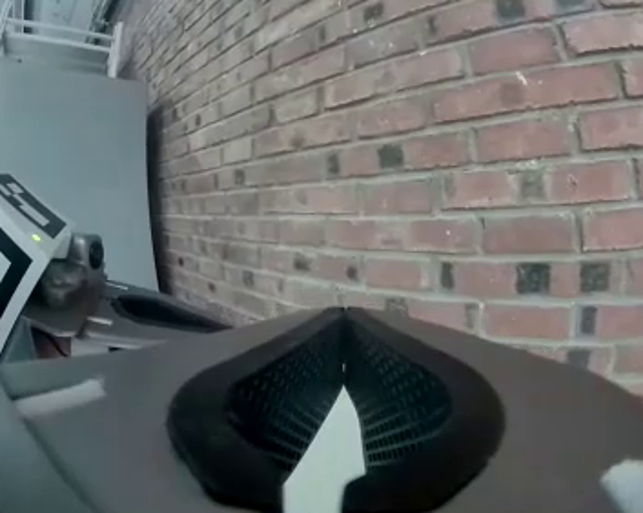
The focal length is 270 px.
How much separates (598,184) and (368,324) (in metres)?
0.322

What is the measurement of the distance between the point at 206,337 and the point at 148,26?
142.0 cm

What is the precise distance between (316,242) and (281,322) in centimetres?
38.5

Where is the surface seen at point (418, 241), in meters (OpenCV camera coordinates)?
(0.133, -0.018, 0.369)

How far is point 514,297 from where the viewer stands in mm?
308

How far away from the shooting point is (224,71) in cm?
54.2

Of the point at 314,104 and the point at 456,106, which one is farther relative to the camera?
the point at 314,104

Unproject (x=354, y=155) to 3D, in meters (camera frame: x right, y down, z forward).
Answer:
(0.049, -0.151, 0.392)

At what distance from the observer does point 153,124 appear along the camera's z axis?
848mm

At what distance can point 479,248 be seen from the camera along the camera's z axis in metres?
0.319

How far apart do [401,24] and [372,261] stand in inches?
14.13

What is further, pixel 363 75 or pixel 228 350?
pixel 363 75

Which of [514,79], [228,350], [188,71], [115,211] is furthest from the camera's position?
[115,211]

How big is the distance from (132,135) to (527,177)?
976 millimetres

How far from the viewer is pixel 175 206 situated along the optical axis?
2.676 ft

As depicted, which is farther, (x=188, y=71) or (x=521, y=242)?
(x=188, y=71)

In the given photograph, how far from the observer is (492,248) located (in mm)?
309

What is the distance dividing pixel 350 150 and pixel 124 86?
777 mm

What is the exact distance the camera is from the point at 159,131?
82.4cm

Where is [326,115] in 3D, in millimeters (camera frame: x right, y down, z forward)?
(6, -225, 402)

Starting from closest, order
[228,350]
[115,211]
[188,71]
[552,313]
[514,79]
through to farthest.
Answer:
[228,350] → [514,79] → [552,313] → [188,71] → [115,211]

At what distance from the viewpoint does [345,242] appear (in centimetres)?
44.5

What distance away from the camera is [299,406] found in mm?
91
